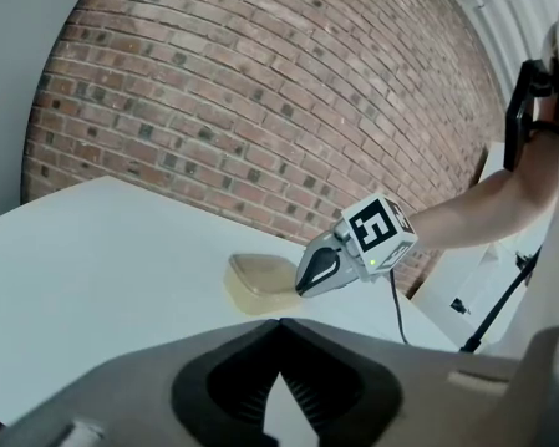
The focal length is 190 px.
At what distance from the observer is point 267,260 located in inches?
14.64

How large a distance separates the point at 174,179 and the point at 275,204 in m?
0.34

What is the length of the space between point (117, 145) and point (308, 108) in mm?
611

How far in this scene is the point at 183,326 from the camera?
19.9 cm

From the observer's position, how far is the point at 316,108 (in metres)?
0.57

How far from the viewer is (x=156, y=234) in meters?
0.35

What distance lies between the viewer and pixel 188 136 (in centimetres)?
50.3

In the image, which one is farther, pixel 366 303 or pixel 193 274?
pixel 366 303

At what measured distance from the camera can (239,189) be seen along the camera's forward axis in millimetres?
608

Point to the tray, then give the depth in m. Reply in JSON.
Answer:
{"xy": [262, 279], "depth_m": 0.302}

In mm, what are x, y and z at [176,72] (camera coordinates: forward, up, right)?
(422, 439, -298)

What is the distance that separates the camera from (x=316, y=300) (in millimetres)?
403

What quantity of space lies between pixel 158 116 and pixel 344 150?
2.054ft

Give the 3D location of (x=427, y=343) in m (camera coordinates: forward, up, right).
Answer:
(0.411, -0.354, 0.442)

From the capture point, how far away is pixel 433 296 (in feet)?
3.14

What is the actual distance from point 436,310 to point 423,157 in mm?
938

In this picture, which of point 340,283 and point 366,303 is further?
point 366,303
